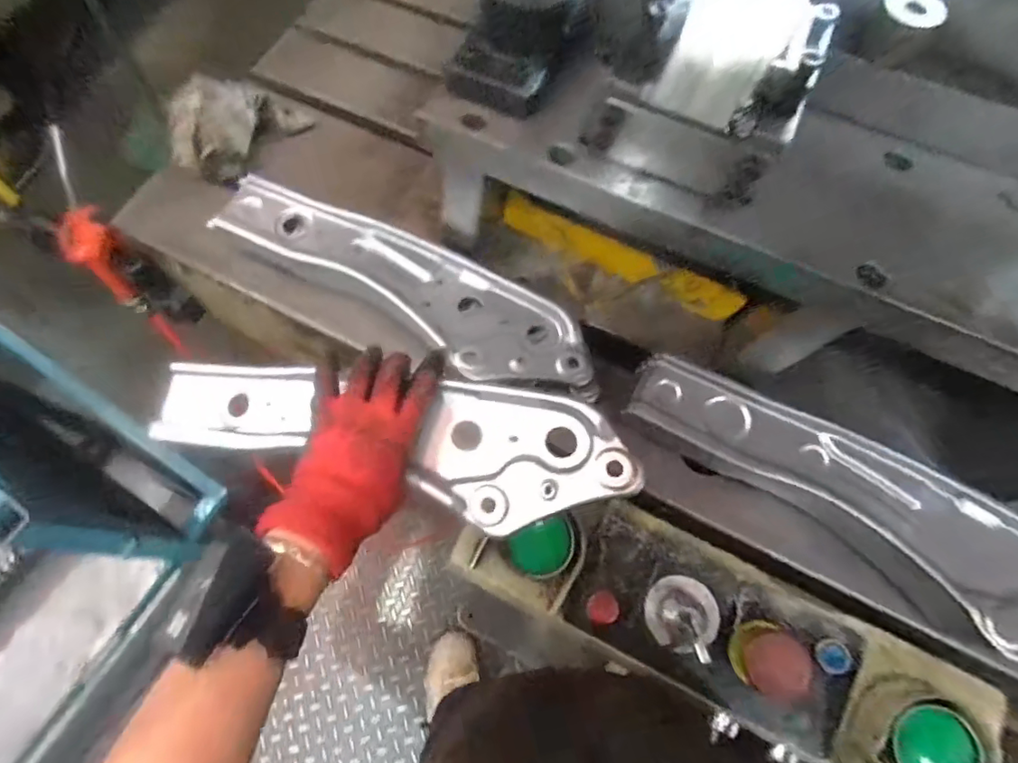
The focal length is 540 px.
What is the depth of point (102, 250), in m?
0.693
